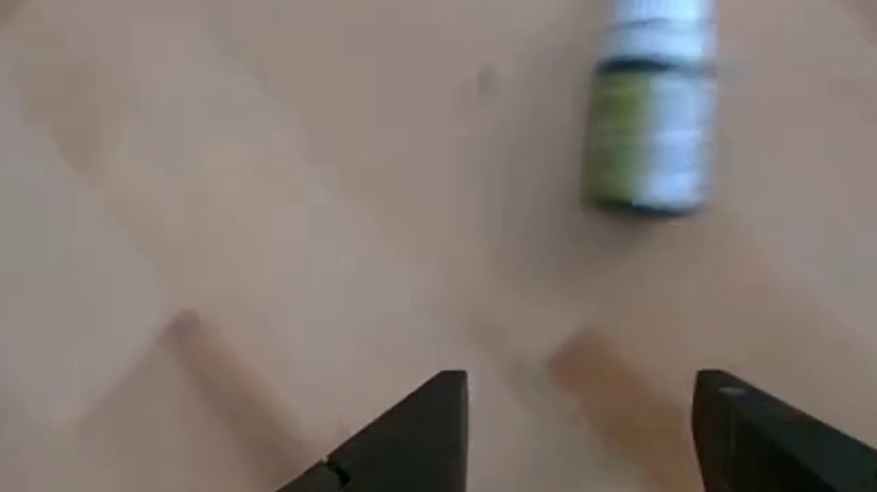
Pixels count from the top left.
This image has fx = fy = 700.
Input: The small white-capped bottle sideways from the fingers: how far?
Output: Right by 0.011 m.
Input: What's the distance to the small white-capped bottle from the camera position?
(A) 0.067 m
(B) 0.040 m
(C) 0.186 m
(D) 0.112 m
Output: (D) 0.112 m
